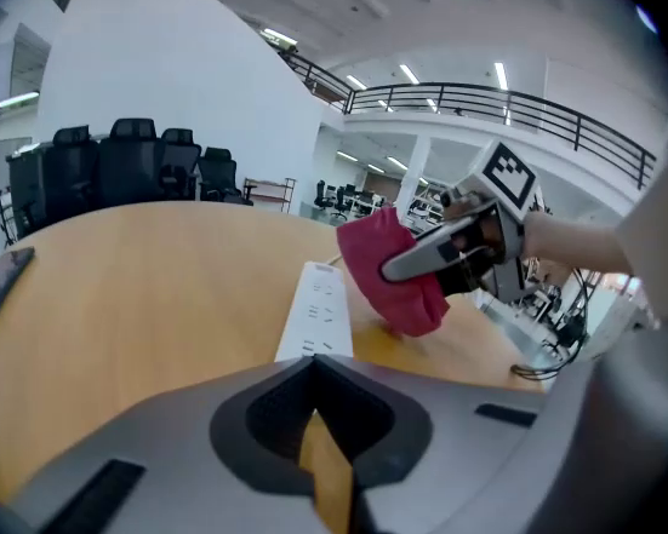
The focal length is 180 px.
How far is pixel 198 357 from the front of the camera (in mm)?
121

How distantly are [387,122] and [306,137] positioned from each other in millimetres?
2165

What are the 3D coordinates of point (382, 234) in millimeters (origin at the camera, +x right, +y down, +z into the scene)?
(52, -35, 195)

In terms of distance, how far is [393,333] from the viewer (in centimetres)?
23.5

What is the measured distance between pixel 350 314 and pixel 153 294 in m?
0.246

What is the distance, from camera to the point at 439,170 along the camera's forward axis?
14.544 feet

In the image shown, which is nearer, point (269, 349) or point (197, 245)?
point (269, 349)

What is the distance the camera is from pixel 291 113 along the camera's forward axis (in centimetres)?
242.5

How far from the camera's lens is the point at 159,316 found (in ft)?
0.435

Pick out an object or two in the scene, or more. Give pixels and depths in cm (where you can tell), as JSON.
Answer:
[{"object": "long white plastic power strip", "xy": [318, 313]}, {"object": "crumpled magenta knitted cloth", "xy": [370, 253], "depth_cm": 20.0}]

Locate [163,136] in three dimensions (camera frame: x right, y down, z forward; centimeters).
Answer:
(-172.0, -137.4, 116.3)

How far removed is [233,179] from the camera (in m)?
2.155

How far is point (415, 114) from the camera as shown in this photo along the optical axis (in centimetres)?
303.2

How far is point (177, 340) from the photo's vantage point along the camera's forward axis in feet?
0.405

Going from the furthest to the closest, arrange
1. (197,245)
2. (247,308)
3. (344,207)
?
(344,207) > (197,245) > (247,308)

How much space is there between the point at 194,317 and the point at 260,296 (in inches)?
3.23

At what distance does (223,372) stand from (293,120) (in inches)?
139.48

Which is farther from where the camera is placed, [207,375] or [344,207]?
[344,207]
